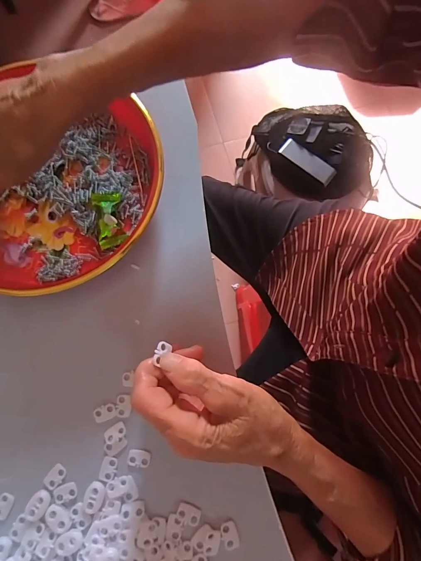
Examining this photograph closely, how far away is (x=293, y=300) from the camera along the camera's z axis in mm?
453

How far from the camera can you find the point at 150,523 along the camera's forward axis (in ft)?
0.817

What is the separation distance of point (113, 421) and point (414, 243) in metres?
0.281

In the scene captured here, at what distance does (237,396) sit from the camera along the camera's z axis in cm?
21.0

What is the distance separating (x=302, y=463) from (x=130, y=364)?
0.154 meters

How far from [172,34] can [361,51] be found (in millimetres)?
134

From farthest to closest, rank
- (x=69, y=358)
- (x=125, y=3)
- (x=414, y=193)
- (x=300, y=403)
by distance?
1. (x=125, y=3)
2. (x=414, y=193)
3. (x=300, y=403)
4. (x=69, y=358)

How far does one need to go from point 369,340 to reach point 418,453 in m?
0.094

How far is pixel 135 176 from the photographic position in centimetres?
30.6

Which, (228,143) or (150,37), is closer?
(150,37)

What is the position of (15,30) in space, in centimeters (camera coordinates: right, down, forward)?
(-75.9, -97.6, 125.4)

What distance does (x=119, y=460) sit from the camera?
262mm

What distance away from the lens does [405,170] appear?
1.007 m

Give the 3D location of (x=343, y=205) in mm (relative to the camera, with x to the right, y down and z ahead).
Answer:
(305, -171, 735)

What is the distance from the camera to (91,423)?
267 mm

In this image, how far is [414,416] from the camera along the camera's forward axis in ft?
0.769

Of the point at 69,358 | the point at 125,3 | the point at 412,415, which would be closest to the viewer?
the point at 412,415

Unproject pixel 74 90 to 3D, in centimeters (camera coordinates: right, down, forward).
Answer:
(-8.9, -12.5, 21.2)

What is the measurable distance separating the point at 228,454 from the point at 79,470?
0.443ft

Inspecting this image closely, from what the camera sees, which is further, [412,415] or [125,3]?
[125,3]

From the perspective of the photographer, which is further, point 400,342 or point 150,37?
point 400,342

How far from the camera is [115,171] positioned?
30.7 centimetres

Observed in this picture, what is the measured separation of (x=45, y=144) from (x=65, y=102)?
32mm
